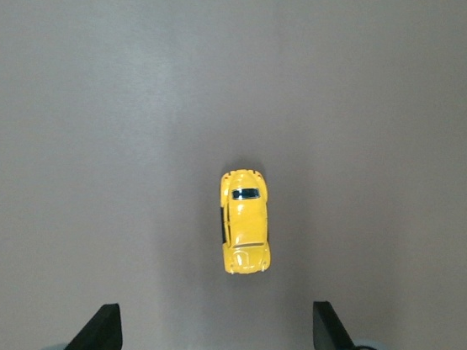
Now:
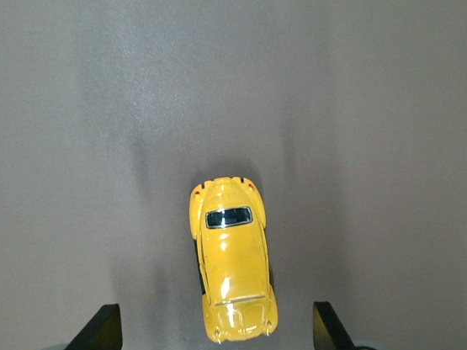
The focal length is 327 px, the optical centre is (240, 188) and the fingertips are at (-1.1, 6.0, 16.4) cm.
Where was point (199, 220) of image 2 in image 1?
[227, 195]
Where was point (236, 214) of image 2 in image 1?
[249, 192]
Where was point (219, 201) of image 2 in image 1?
[239, 184]
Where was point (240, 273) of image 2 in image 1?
[249, 229]
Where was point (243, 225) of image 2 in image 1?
[253, 199]
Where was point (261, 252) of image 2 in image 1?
[263, 217]
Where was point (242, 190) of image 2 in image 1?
[254, 178]
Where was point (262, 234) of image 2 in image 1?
[265, 206]
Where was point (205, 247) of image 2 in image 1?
[229, 211]
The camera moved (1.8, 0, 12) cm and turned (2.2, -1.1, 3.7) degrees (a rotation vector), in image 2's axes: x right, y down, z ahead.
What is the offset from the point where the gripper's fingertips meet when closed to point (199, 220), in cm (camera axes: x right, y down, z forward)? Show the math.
Same point in image 1: (227, 195)
Lens distortion: small
Corrected for the turn = (227, 195) rotated by (-2.2, 1.1, -3.7) degrees = (234, 208)
Parallax in x = 234 - 199 = 35 px
Pixels from centre = 234 - 240 = -6 px
Depth = (focal length * move right - pixels from centre * move ahead) / parallax = (327 * 1.8 - (-6) * 12) / 35 = (588.6 - (-72)) / 35 = 660.6 / 35 = 18.9 cm
Right of the camera = (x - centre x) * depth / focal length = (199 - 240) * 18.9 / 327 = -2.4 cm
Down from the camera = (y - centre y) * depth / focal length = (220 - 188) * 18.9 / 327 = 1.8 cm
From the fingertips = (right, down, depth) - fingertips = (-2.4, 1.8, 18.9) - (-1.1, 6.0, 16.4) = (-1.3, -4.2, 2.5) cm
Is that point where the fingertips would close? no
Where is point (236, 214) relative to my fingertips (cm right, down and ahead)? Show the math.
Same point in image 1: (249, 192)
Lens distortion: small
Corrected for the turn = (249, 192) rotated by (-2.2, 1.1, -3.7) degrees = (256, 204)
Parallax in x = 256 - 236 = 20 px
Pixels from centre = 256 - 240 = 16 px
Depth = (focal length * move right - pixels from centre * move ahead) / parallax = (327 * 1.8 - 16 * 12) / 20 = (588.6 - 192) / 20 = 396.6 / 20 = 19.8 cm
Right of the camera = (x - centre x) * depth / focal length = (236 - 240) * 19.8 / 327 = -0.2 cm
Down from the camera = (y - centre y) * depth / focal length = (214 - 188) * 19.8 / 327 = 1.6 cm
From the fingertips = (right, down, depth) - fingertips = (-0.2, 1.6, 19.8) - (-1.1, 6.0, 16.4) = (0.9, -4.4, 3.4) cm
Is that point where the fingertips would close? no
